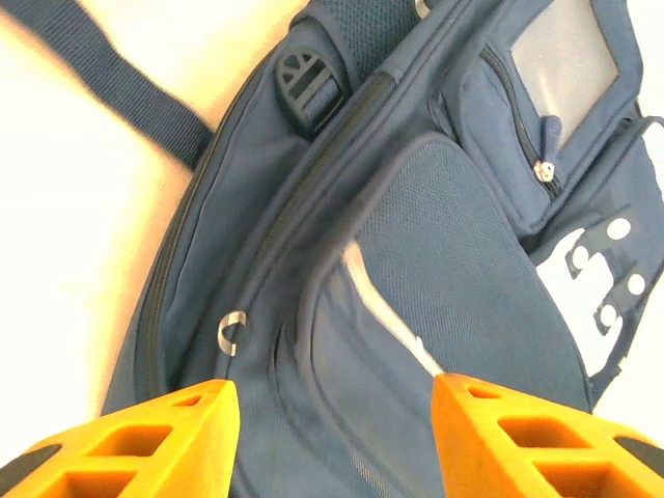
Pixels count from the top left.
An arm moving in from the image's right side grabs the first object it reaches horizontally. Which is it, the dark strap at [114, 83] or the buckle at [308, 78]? The buckle.
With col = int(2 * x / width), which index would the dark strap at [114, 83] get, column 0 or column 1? Column 0.
